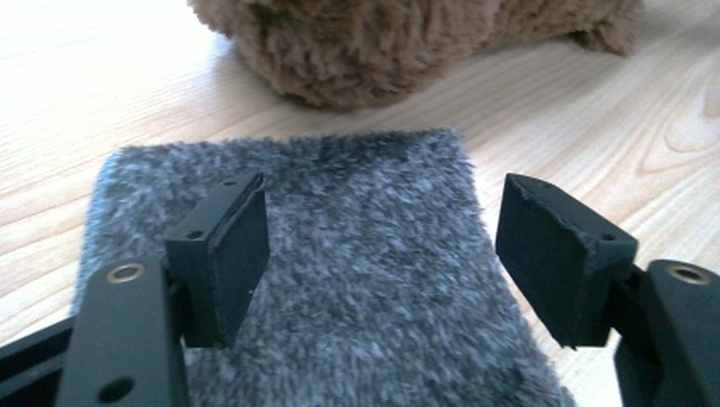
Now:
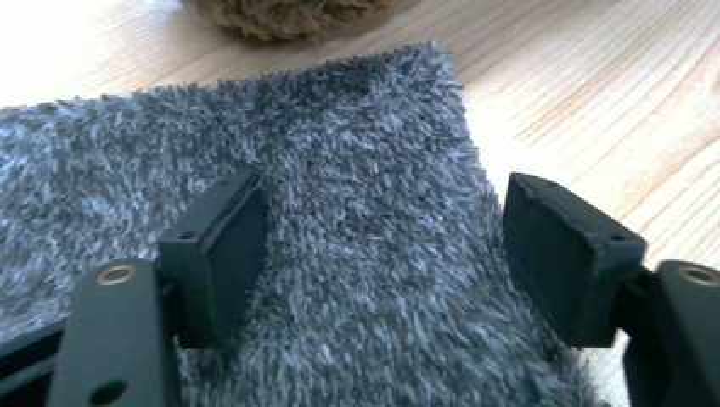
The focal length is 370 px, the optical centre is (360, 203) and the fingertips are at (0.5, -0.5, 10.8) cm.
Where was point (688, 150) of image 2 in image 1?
[619, 216]
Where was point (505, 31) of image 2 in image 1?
[494, 115]
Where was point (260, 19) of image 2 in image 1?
[326, 95]
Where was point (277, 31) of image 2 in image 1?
[332, 102]
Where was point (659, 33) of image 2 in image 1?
[601, 128]
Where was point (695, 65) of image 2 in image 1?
[625, 155]
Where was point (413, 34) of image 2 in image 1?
[426, 111]
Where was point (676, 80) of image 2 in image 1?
[611, 165]
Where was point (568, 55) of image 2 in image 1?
[538, 138]
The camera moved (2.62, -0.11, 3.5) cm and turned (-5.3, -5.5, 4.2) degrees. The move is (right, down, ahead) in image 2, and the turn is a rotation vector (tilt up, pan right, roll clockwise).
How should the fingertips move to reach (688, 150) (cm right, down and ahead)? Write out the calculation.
Match in image 1: (619, 216)
Lens distortion: small
Without the rotation = (619, 216) rotated by (5.3, 5.5, -4.2) degrees = (676, 159)
Parallax in x = 676 − 688 = -12 px
Pixels from centre = 676 − 360 = 316 px
Depth = (focal length × move right − pixels from centre × move ahead) / parallax = (370 × 2.62 − 316 × 3.5) / (-12) = (969.4 − 1106) / (-12) = -136.6 / (-12) = 11.4 cm
Right of the camera = (x − centre x) × depth / focal length = (688 − 360) × 11.4 / 370 = 10.1 cm
Down from the camera = (y − centre y) × depth / focal length = (150 − 203) × 11.4 / 370 = -1.6 cm
From the fingertips = (right, down, depth) − fingertips = (10.1, -1.6, 11.4) − (0.5, -0.5, 10.8) = (9.6, -1.1, 0.6) cm
If I closed now, would that point be between the fingertips? no
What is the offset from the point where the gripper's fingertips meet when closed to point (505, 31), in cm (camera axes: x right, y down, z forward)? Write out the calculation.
Match in image 1: (494, 115)
Lens distortion: small
Without the rotation = (494, 115) rotated by (5.3, 5.5, -4.2) degrees = (532, 62)
Parallax in y = 62 − 31 = 31 px
Pixels from centre = 62 − 203 = -141 px
Depth = (focal length × move down − pixels from centre × move ahead) / parallax = (370 × (-0.11) − (-141) × 3.5) / 31 = (-40.7 − (-493.5)) / 31 = 452.8 / 31 = 14.6 cm
Right of the camera = (x − centre x) × depth / focal length = (505 − 360) × 14.6 / 370 = 5.7 cm
Down from the camera = (y − centre y) × depth / focal length = (31 − 203) × 14.6 / 370 = -6.8 cm
From the fingertips = (right, down, depth) − fingertips = (5.7, -6.8, 14.6) − (0.5, -0.5, 10.8) = (5.2, -6.3, 3.8) cm
If I closed now, would that point be between the fingertips? no
